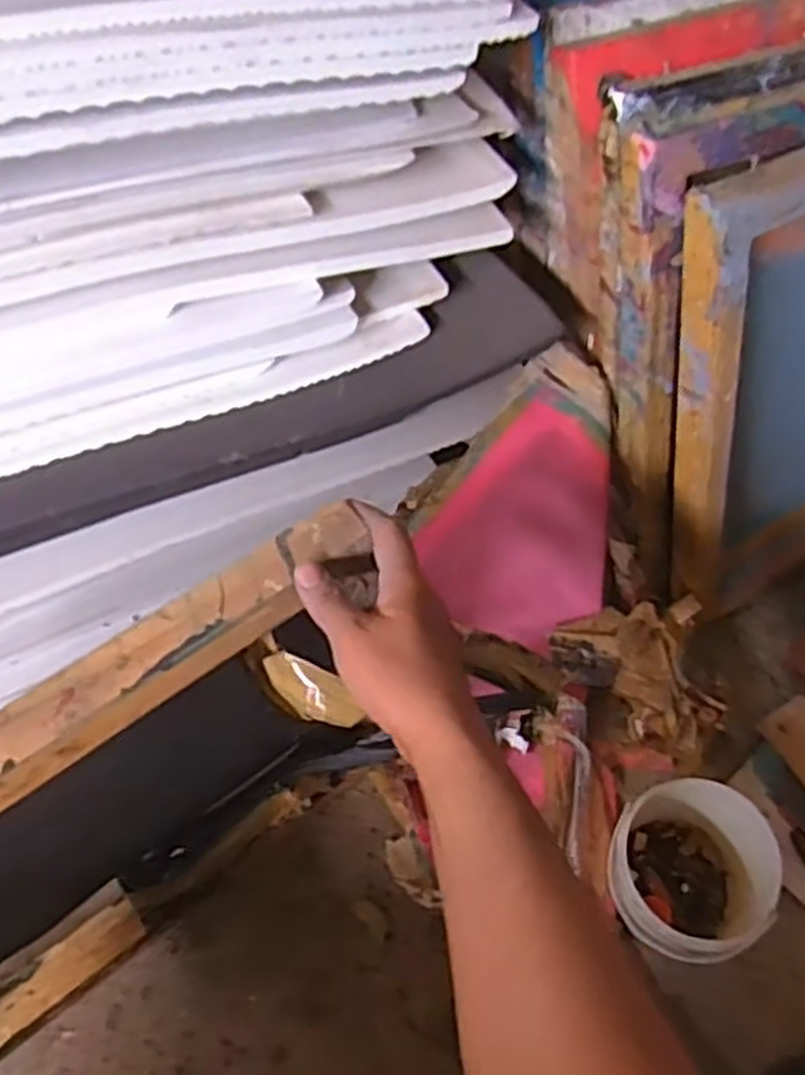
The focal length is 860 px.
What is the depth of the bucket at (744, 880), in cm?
71.3
